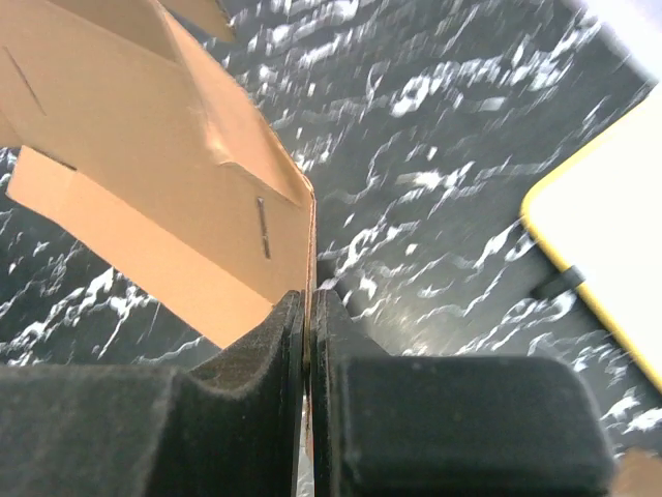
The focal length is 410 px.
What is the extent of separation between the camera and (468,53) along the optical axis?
382 mm

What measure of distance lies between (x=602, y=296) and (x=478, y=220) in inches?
4.16

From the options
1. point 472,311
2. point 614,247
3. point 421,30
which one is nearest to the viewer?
point 614,247

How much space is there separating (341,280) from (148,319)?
17.8cm

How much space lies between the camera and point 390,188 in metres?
0.359

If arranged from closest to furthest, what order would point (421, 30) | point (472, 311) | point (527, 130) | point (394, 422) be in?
point (394, 422) → point (472, 311) → point (527, 130) → point (421, 30)

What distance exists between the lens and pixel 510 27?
38.2 centimetres

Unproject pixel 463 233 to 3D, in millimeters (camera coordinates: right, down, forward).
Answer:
(110, -16, 338)

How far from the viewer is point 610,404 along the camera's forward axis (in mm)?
289

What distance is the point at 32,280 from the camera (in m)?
0.394

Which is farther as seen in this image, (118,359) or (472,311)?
(118,359)

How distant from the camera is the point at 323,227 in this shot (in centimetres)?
36.0

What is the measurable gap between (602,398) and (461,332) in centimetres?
10.6

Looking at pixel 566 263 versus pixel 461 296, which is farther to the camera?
pixel 461 296

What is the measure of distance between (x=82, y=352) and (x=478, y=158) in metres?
0.394

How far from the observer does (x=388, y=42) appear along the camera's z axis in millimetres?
399

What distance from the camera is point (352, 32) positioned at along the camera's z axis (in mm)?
410

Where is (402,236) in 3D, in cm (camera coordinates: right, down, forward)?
(6.0, -1.3, 34.6)

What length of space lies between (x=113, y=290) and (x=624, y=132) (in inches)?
16.85

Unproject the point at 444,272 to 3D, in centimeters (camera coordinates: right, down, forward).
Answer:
(9.2, 1.7, 33.3)

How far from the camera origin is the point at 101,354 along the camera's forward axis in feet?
1.188

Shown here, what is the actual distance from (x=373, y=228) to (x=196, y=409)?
317mm

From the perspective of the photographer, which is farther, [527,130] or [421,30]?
[421,30]
